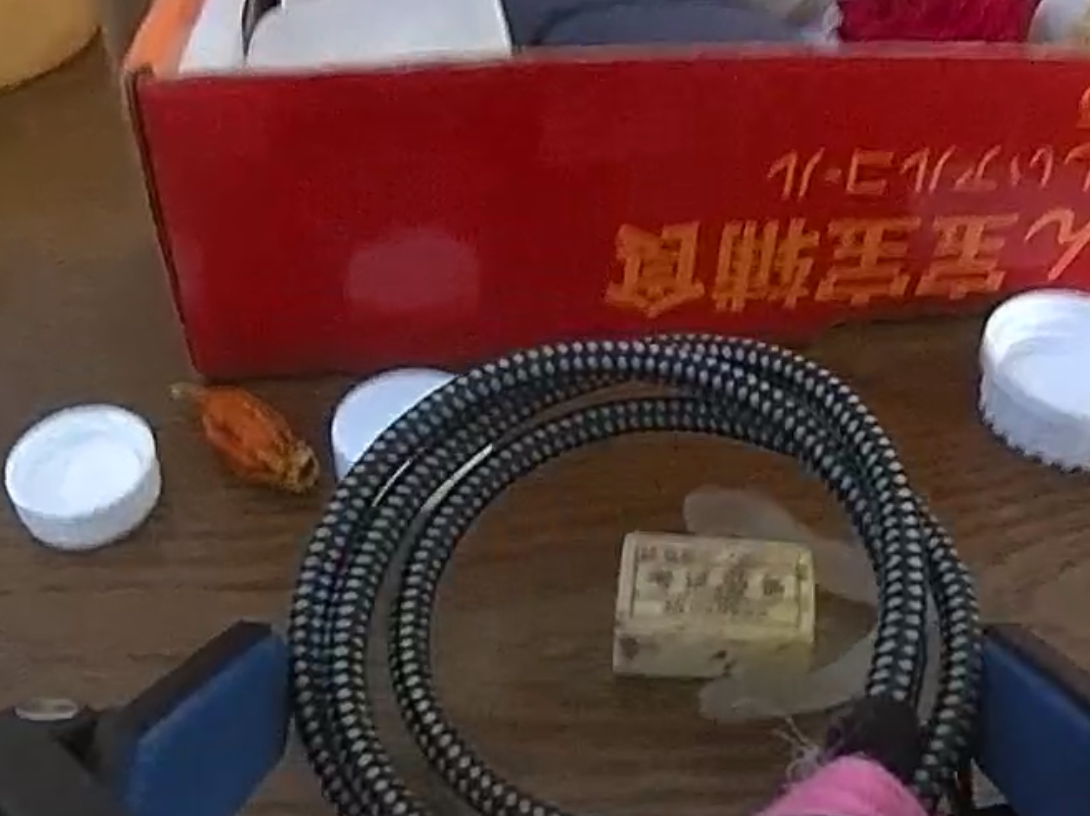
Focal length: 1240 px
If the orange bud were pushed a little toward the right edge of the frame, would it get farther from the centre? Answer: no
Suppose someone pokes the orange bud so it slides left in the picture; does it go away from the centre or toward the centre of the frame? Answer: away from the centre
